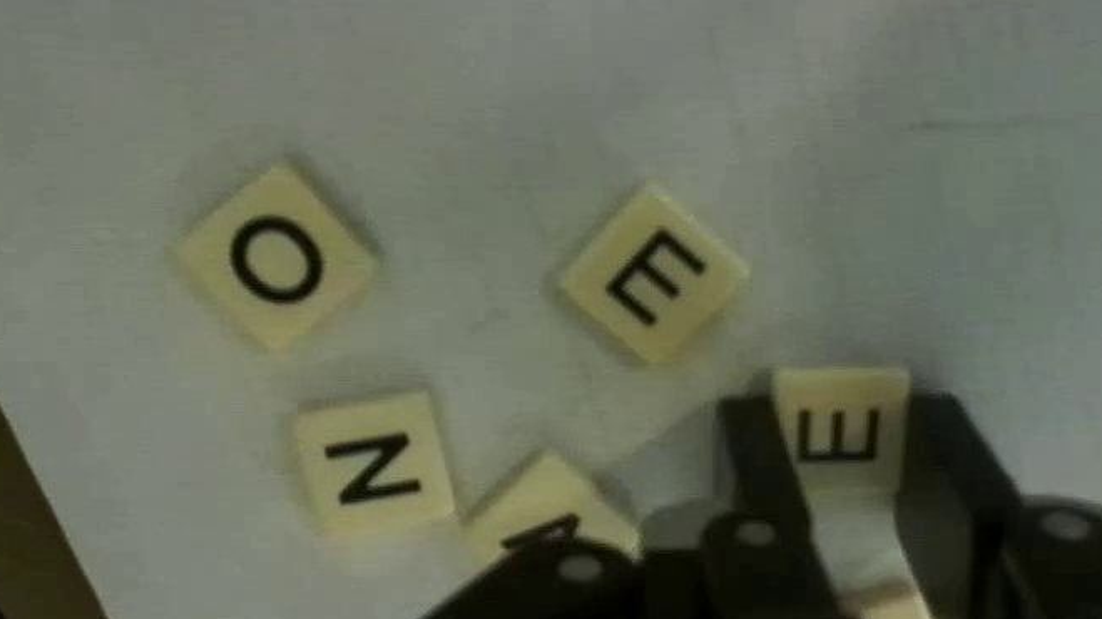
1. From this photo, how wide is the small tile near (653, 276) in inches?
0.7 in.
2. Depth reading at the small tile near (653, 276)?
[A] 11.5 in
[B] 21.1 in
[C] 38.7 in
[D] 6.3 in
D
